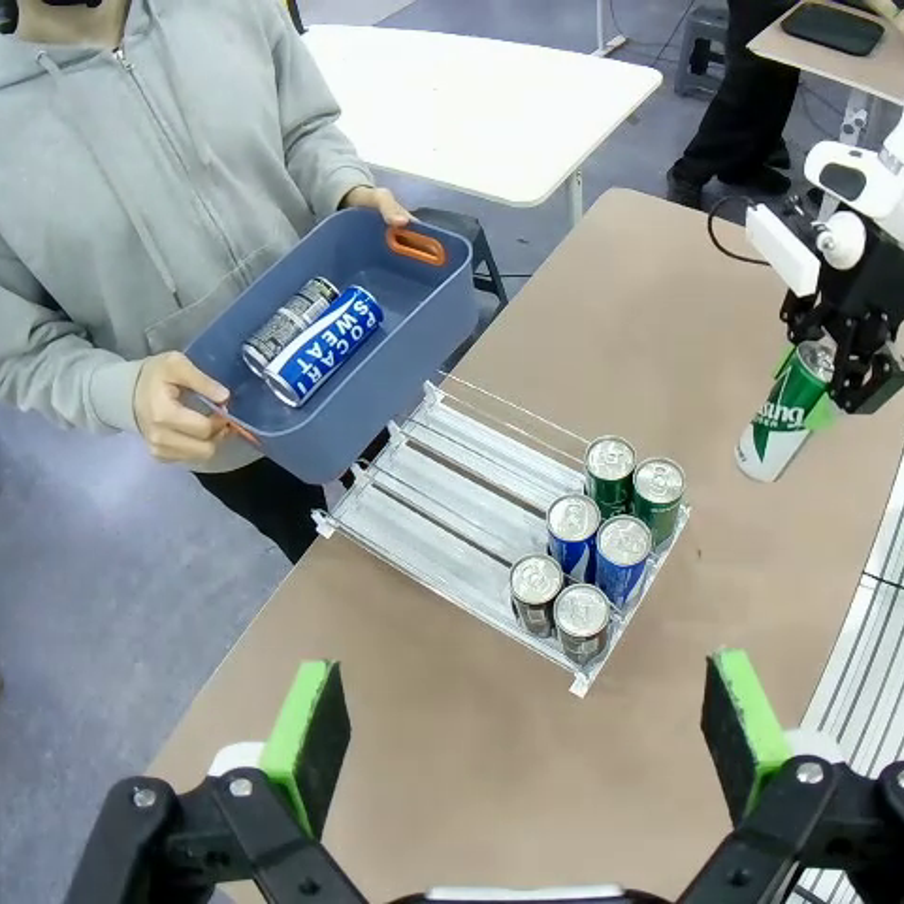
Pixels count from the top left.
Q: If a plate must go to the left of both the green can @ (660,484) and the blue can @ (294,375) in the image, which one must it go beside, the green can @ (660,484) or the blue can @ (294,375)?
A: the blue can
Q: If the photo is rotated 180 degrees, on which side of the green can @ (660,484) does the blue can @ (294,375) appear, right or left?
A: right
